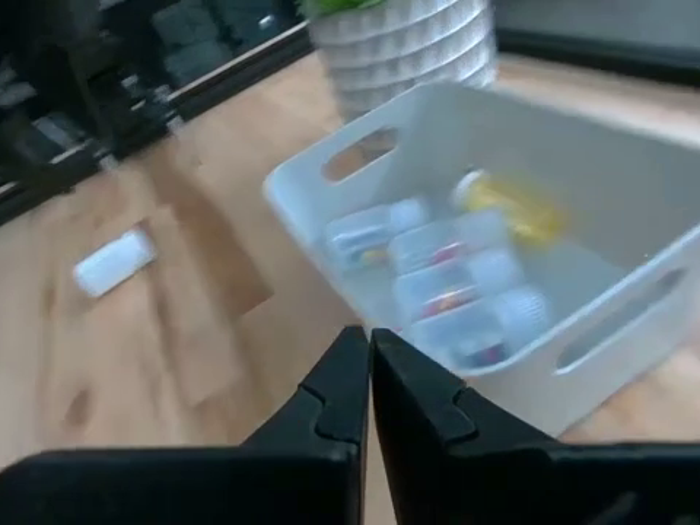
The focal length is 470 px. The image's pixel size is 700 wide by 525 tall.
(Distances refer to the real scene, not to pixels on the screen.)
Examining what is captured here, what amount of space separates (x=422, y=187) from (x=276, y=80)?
0.430m

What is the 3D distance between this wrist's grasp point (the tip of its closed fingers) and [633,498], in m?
0.074

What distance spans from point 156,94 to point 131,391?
1.771ft

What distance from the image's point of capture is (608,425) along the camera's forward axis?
7.85 inches

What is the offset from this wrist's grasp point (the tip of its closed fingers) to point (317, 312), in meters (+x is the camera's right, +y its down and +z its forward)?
(-0.026, 0.013, 0.191)

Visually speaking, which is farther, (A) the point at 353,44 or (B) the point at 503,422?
(A) the point at 353,44

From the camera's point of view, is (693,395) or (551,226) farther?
(551,226)

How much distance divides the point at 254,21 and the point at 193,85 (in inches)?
7.33

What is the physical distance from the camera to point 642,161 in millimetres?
209

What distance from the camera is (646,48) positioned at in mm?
378

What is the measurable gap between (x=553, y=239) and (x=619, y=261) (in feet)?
0.128

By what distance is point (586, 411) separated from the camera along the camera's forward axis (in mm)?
197

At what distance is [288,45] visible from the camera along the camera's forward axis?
2.383 ft

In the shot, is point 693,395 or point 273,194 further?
point 273,194

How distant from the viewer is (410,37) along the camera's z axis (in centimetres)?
32.1

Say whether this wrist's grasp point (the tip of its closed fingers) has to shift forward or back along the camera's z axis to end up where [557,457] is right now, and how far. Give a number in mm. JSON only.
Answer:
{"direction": "back", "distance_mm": 74}

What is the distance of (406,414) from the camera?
73 mm

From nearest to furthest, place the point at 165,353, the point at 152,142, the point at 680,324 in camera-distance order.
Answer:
1. the point at 680,324
2. the point at 165,353
3. the point at 152,142

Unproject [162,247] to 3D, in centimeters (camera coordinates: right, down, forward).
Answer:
(-17.4, -1.4, 42.9)

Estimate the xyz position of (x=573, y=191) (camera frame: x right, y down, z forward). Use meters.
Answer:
(0.117, -0.037, 0.255)

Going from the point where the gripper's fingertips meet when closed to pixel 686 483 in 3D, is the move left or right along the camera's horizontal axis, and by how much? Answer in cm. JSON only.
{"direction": "right", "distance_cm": 2.0}

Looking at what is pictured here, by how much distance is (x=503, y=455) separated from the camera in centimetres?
4.4

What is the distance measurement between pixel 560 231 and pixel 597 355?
124mm

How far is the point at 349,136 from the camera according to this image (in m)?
0.292

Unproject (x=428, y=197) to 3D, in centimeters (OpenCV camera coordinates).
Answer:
(5.4, -4.5, 33.5)

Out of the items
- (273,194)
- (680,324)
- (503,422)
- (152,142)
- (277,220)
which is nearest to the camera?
(503,422)

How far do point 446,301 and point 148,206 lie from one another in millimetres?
384
